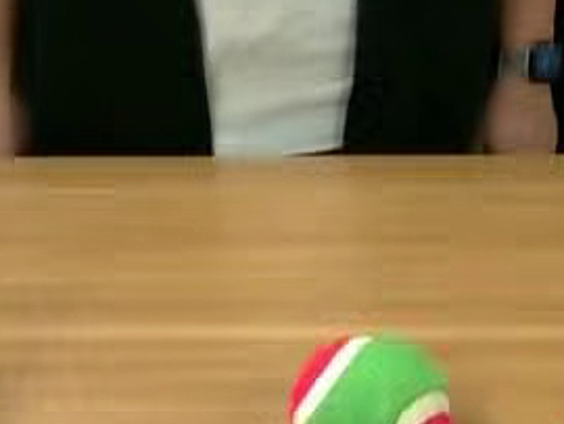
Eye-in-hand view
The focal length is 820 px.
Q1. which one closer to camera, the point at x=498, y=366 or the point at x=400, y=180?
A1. The point at x=498, y=366

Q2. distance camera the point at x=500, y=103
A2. 69.3 centimeters

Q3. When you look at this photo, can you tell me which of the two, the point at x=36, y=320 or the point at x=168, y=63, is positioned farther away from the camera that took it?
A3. The point at x=168, y=63

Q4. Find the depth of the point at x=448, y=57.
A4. 66.2 centimeters

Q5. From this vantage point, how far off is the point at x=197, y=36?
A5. 66.1 centimeters

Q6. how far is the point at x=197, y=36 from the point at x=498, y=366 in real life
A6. 38.0 centimeters

